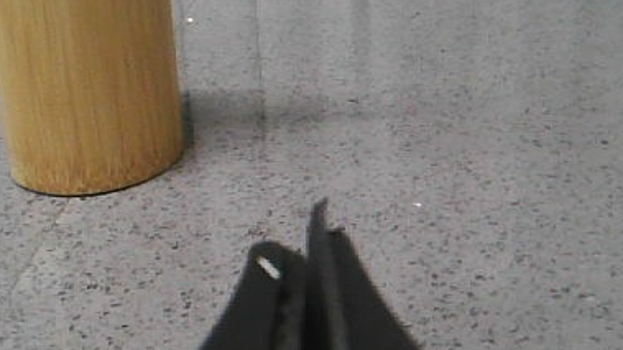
To centre the bamboo cylinder @ (78, 27) in the frame, would a right or left pan of the camera help?
Answer:
Left.
Which direction in the picture, left or right, would the bamboo cylinder @ (78, 27) travel if it were pushed directly toward the gripper?
Answer:
Right.
